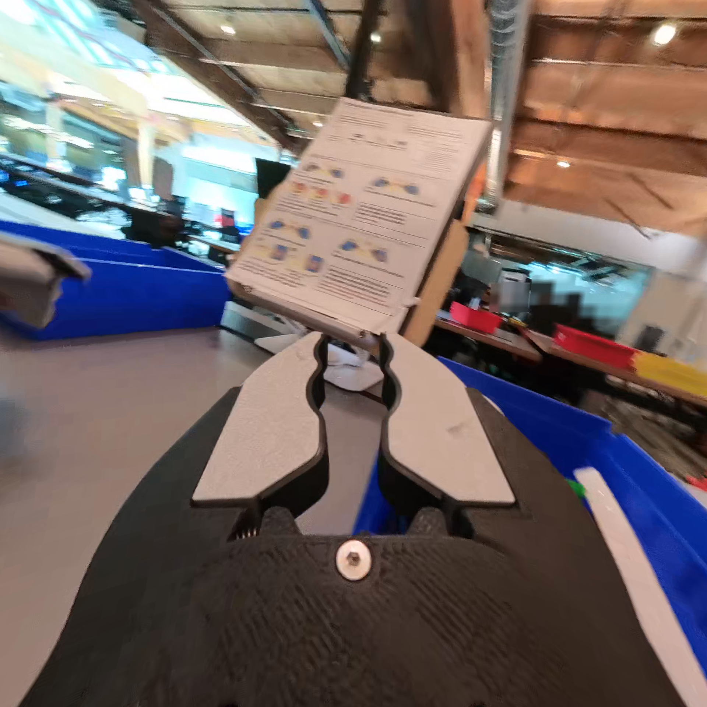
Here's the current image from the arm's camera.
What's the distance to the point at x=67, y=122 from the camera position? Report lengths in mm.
4500
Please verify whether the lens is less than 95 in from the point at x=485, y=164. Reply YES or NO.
NO.
